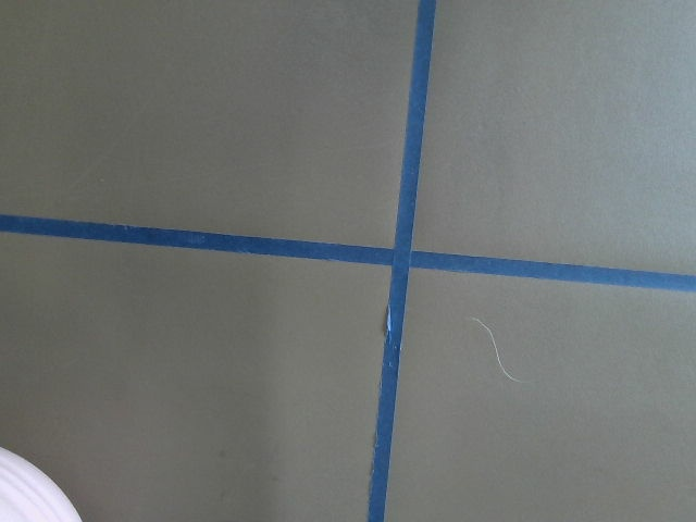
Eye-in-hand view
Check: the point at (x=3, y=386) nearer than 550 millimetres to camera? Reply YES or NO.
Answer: YES
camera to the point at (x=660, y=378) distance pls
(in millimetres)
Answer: about 310 millimetres
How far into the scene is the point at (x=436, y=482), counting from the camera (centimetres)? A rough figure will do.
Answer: about 31 centimetres
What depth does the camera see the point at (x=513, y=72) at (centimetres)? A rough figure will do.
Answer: about 30 centimetres
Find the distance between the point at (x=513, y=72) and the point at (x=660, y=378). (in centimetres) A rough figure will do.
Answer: about 21 centimetres
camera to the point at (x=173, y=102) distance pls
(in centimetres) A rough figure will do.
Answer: about 29 centimetres
